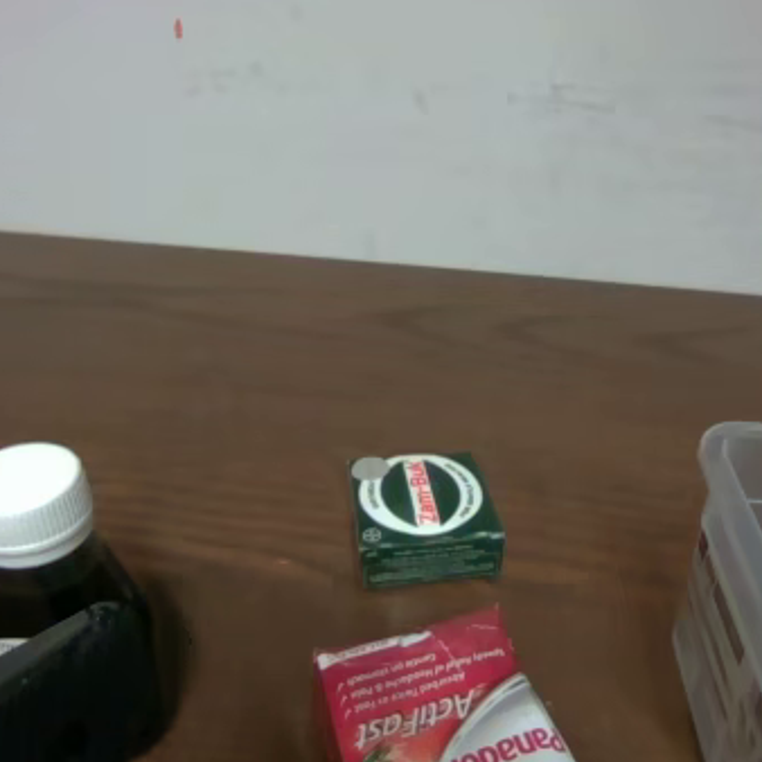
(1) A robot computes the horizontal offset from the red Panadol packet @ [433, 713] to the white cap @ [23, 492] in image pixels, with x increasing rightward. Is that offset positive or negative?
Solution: negative
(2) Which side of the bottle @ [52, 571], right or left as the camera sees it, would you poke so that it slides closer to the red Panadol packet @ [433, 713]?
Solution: left
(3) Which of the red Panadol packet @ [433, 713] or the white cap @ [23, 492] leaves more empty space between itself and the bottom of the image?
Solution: the white cap
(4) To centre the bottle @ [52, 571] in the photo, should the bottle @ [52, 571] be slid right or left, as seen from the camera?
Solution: right
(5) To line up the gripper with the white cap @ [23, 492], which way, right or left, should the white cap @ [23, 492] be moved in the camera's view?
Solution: right
